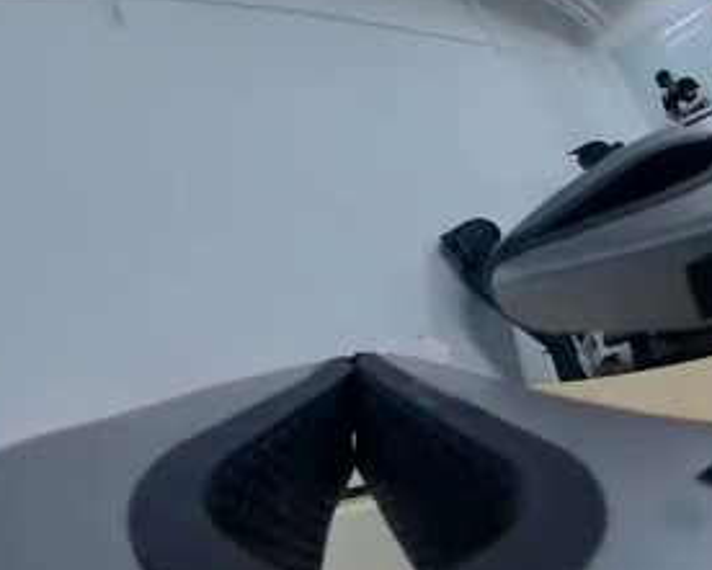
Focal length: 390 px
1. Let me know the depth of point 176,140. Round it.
93 cm
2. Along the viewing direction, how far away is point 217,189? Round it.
99 cm
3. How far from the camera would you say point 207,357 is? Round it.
90 cm
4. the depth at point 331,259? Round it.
117 cm
